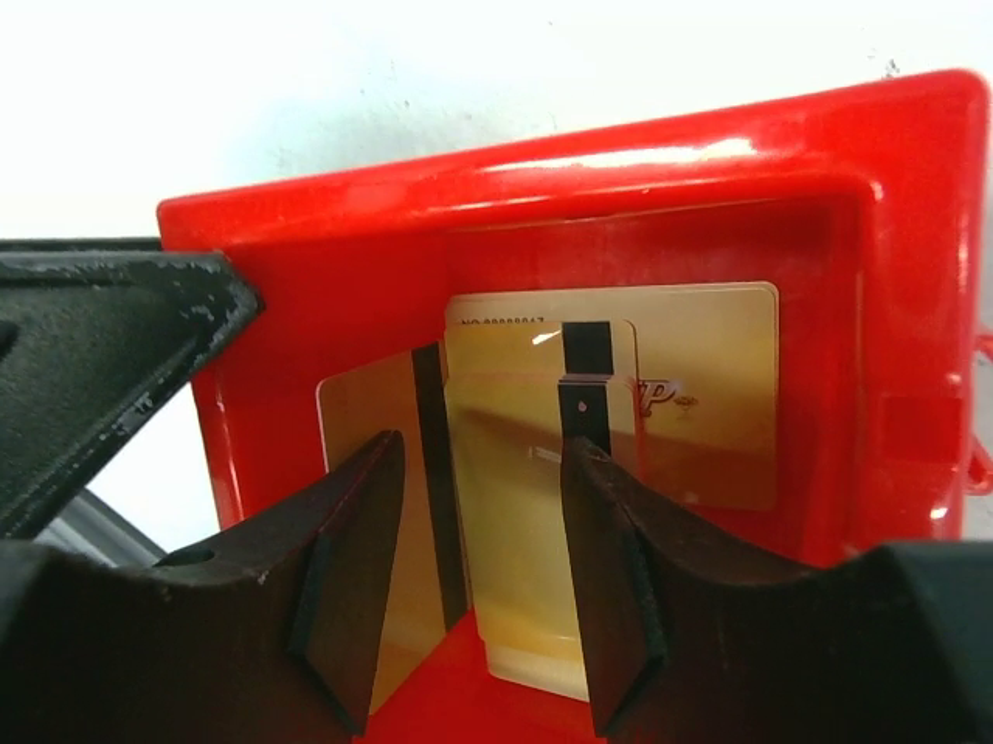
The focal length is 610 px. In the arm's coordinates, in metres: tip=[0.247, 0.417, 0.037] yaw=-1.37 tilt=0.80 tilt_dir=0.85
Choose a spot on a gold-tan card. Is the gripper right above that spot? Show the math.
Gold-tan card: pixel (705, 337)
Spot straight below the gripper: (509, 429)
Offset right in the picture ≈ 0.046 m
Offset up in the picture ≈ 0.028 m
Picture right, in the arm's axes = (cos(yaw), sin(yaw)) = (cos(-1.37), sin(-1.37)) = (0.199, -0.980)
Picture up, in the arm's axes = (-sin(yaw), cos(yaw)) = (0.980, 0.199)
Move = offset right * picture right + offset up * picture up = 0.046 * (0.199, -0.980) + 0.028 * (0.980, 0.199) = (0.037, -0.040) m
Target = tip + move = (0.247, 0.417) + (0.037, -0.040) = (0.284, 0.377) m
Length of the move = sqrt(0.037^2 + (-0.040)^2) = 0.054 m
Lined up (within 0.02 m)? 0.054 >= 0.02, so no
